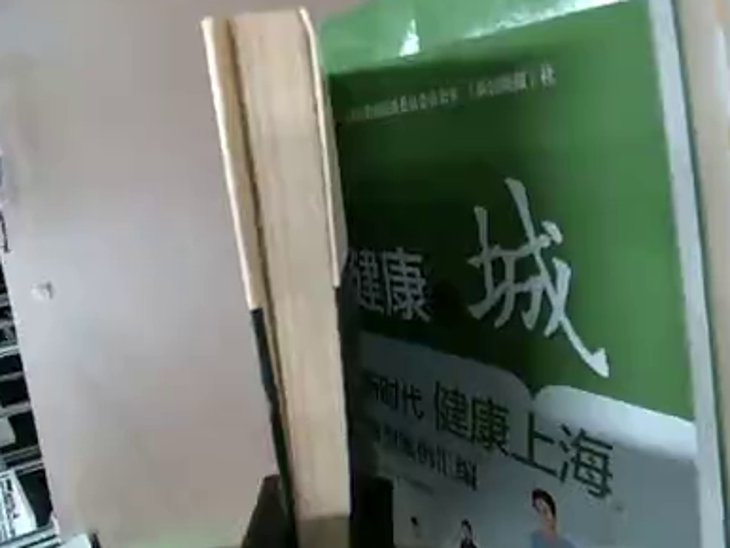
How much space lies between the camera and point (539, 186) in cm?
18.2

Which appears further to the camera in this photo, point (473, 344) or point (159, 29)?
point (159, 29)

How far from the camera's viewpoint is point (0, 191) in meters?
1.551

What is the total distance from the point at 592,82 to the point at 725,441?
8.5 centimetres

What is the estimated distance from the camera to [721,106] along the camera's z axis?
16.1 cm

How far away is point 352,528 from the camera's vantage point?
0.131 m

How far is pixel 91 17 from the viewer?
2.256 feet

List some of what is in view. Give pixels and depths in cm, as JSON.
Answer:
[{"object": "thicker green-and-white book", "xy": [522, 359], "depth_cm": 20.3}]

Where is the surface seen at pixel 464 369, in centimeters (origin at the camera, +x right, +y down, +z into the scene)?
(3.1, 2.9, 22.8)

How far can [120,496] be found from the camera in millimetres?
1046

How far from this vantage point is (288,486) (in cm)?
13.0

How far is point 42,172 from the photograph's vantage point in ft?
3.610

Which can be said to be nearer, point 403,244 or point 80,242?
point 403,244

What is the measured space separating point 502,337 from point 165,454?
2.067 ft

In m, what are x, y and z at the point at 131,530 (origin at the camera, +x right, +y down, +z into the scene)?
(-0.323, 0.354, 1.024)

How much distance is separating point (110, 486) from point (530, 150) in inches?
41.79

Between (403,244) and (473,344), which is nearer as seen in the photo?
(473,344)

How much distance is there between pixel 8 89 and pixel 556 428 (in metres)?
1.258
